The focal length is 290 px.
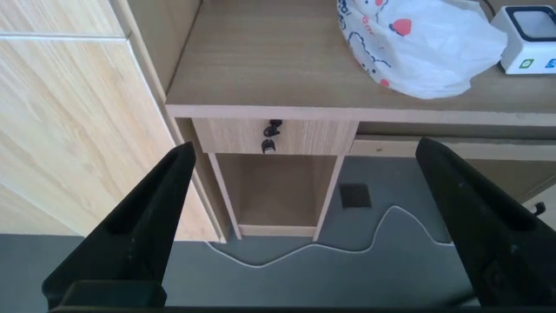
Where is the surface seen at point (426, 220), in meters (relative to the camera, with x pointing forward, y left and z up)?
(1.064, -0.555, -0.216)

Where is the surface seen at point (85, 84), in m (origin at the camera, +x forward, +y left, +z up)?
(0.426, 0.284, 0.115)

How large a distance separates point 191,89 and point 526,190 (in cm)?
81.3

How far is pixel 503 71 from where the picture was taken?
504 mm

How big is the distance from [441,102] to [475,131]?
5.16 inches

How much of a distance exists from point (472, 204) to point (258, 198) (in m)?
0.890

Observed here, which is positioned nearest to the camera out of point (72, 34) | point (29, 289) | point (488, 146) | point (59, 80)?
point (72, 34)

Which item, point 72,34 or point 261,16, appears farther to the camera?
point 261,16

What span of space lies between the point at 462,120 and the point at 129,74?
0.513 meters

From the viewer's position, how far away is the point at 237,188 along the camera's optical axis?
2.896ft

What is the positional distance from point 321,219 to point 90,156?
1.969ft

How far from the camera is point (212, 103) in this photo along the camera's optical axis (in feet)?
1.474

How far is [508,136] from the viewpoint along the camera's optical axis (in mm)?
545

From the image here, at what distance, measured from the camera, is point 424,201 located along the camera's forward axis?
110.7 centimetres

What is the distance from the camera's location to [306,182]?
3.280 ft

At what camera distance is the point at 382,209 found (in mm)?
1081

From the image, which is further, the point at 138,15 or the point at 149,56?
the point at 149,56

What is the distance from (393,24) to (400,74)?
72 mm

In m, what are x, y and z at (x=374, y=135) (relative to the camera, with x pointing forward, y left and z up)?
(0.540, -0.184, 0.050)

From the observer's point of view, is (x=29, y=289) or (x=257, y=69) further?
(x=29, y=289)

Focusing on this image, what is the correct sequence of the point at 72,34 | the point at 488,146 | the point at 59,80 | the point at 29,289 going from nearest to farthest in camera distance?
the point at 72,34
the point at 59,80
the point at 488,146
the point at 29,289

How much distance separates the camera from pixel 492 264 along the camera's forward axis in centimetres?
8.3

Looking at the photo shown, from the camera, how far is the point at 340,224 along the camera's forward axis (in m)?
1.050
